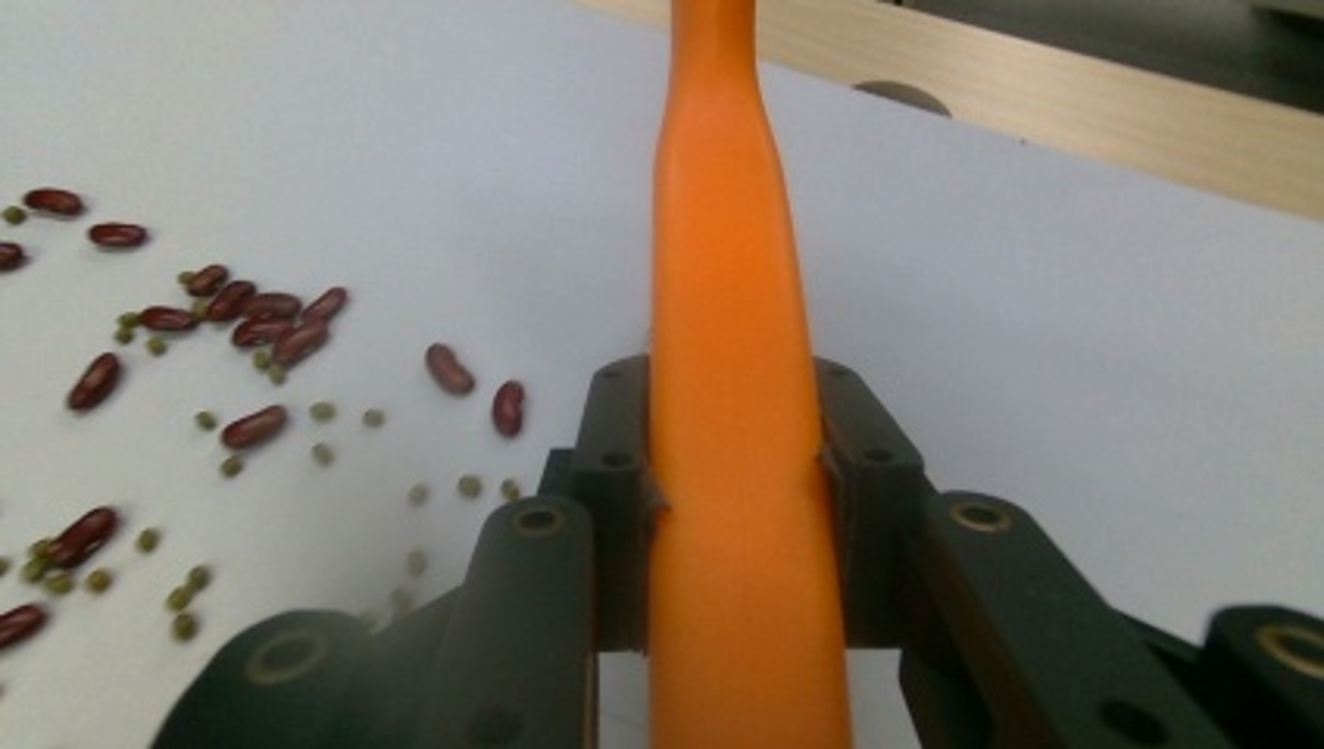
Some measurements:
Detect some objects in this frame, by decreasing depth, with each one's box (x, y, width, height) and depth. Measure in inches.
- red kidney bean: [22, 187, 62, 31], 8.3 in
- red kidney bean: [87, 222, 63, 28], 8.1 in
- red kidney bean: [184, 265, 44, 31], 7.7 in
- red kidney bean: [303, 287, 47, 34], 7.6 in
- red kidney bean: [240, 293, 63, 25], 7.6 in
- red kidney bean: [203, 281, 53, 40], 7.5 in
- red kidney bean: [137, 306, 60, 25], 7.4 in
- red kidney bean: [231, 318, 63, 32], 7.4 in
- red kidney bean: [272, 318, 56, 50], 7.3 in
- red kidney bean: [425, 343, 50, 53], 7.2 in
- red kidney bean: [69, 353, 53, 59], 7.0 in
- red kidney bean: [490, 381, 35, 56], 7.0 in
- red kidney bean: [222, 406, 65, 43], 6.7 in
- red kidney bean: [47, 506, 72, 62], 6.1 in

